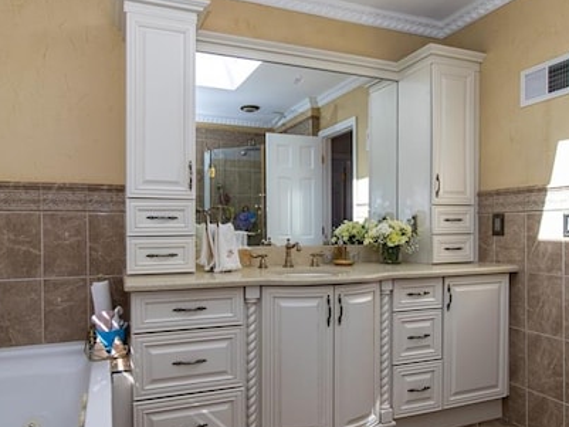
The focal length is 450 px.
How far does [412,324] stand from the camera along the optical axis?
237cm

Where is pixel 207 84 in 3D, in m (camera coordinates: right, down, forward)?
(-0.44, -0.73, 2.60)

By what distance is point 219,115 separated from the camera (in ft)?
8.59

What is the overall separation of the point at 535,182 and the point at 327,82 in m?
1.33

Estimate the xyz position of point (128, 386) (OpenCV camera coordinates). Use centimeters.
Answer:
(-66, 73, 181)

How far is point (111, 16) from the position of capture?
2.40m

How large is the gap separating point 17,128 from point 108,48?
2.05 feet

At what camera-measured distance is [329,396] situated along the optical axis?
204 cm

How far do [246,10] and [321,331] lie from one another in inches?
74.4

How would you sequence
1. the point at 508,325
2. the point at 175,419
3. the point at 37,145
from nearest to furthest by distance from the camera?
the point at 175,419, the point at 37,145, the point at 508,325

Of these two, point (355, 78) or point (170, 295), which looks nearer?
point (170, 295)

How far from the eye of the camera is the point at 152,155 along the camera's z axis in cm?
215

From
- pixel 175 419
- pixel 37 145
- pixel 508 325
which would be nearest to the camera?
pixel 175 419

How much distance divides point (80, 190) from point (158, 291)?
2.62ft

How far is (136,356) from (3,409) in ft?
2.12

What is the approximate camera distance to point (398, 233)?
9.02ft

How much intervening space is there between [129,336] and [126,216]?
1.85ft

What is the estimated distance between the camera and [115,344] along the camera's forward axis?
204cm

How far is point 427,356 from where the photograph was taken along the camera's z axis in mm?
2406

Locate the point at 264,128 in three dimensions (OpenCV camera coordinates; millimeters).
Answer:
(-124, -506, 2761)

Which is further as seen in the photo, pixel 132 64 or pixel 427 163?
pixel 427 163

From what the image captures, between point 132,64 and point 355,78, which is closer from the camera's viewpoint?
point 132,64

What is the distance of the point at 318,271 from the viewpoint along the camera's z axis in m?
2.57
